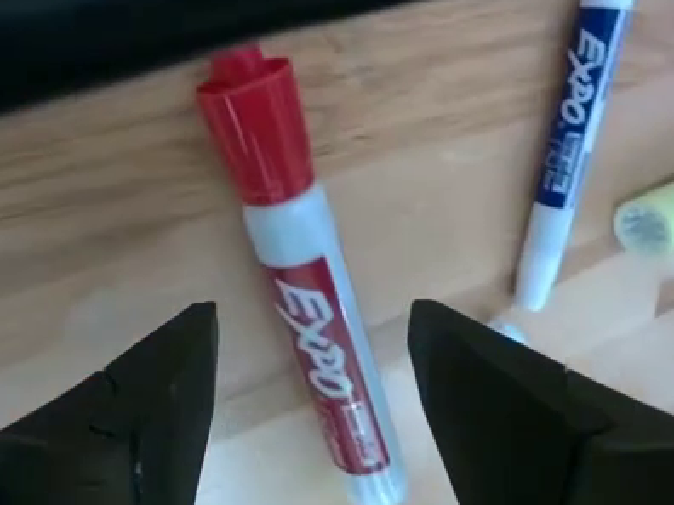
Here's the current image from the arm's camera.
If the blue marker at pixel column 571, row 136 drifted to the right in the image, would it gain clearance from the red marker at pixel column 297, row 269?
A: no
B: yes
B
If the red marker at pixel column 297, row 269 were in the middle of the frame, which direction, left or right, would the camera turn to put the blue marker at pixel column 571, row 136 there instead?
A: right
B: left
A
